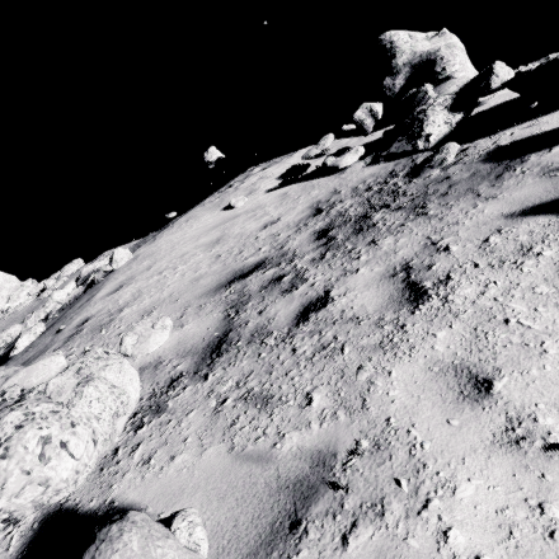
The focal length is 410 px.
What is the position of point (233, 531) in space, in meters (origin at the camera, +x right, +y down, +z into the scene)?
(-0.27, 1.45, 2.19)

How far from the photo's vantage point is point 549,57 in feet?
50.1

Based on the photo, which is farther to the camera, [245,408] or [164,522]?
[245,408]

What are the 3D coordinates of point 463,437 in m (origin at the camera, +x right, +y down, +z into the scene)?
(0.98, 0.86, 2.19)

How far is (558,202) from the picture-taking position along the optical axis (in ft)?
14.3

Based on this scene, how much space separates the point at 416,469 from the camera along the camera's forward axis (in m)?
2.11

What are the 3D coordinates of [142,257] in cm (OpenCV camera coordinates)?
(-342, -52, 1002)

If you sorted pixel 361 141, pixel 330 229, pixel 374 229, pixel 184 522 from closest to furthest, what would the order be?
pixel 184 522 → pixel 374 229 → pixel 330 229 → pixel 361 141

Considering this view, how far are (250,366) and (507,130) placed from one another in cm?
649

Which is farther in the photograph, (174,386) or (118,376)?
(174,386)

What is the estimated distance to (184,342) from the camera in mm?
4782

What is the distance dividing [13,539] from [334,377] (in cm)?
283

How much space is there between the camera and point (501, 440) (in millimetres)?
2099

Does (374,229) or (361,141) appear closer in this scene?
(374,229)

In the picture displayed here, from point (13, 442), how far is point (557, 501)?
2985mm

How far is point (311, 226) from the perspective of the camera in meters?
7.06

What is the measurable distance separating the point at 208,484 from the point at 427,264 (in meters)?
2.95

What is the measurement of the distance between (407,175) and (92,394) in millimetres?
6386

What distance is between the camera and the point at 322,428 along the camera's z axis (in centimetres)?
266

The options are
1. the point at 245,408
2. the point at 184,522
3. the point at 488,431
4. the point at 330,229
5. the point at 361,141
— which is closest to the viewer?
the point at 184,522

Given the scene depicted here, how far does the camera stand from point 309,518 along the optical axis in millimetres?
2083

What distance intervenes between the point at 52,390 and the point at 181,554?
73.1 inches

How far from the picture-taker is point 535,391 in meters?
2.31
